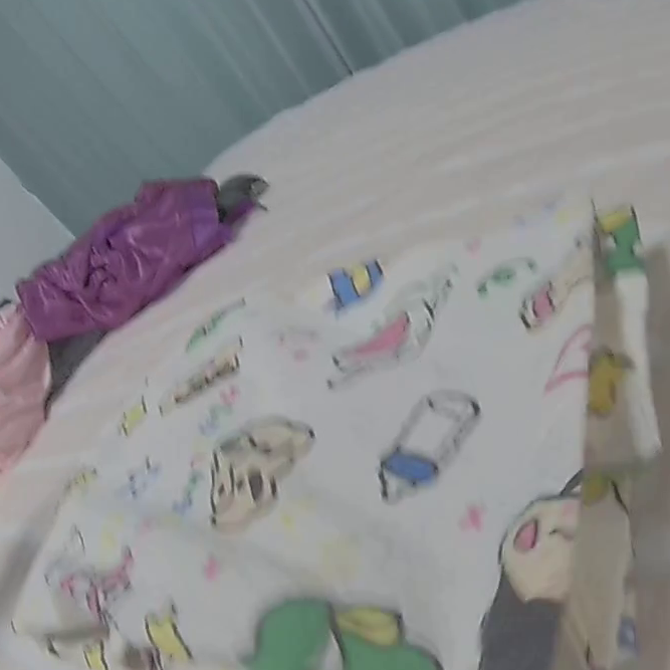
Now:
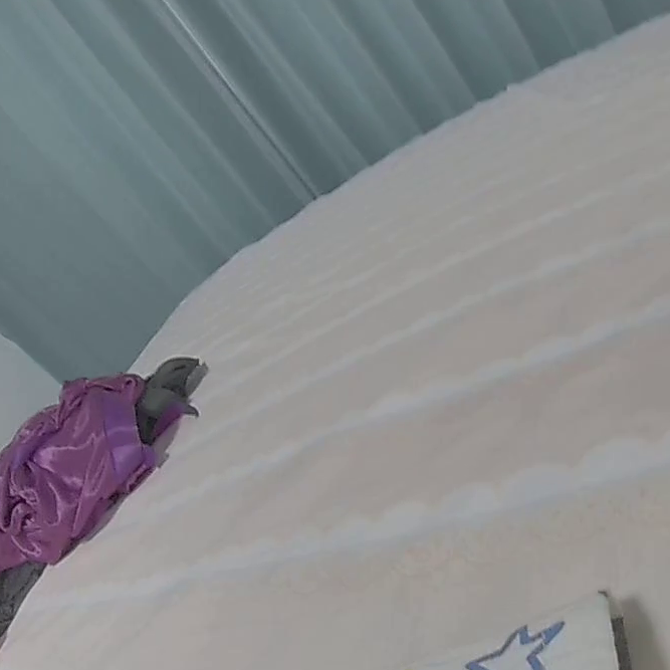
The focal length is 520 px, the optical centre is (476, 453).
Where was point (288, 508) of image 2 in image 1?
[372, 221]
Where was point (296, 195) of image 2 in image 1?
[334, 69]
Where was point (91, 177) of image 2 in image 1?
[137, 36]
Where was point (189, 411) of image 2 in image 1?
[259, 207]
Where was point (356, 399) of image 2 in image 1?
[423, 167]
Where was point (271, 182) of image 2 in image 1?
[313, 56]
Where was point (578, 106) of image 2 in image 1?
[612, 7]
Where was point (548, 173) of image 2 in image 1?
[579, 47]
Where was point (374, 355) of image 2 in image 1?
[436, 146]
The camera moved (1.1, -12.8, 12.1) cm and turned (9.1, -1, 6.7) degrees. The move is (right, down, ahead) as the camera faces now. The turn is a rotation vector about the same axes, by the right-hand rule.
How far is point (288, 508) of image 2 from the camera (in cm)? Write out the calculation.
Same point in image 1: (372, 221)
Lens distortion: too large to triangulate
Depth ≈ 25.6 cm
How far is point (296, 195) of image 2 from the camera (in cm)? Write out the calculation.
Same point in image 1: (334, 69)
Lens distortion: too large to triangulate
Depth ≈ 139.5 cm
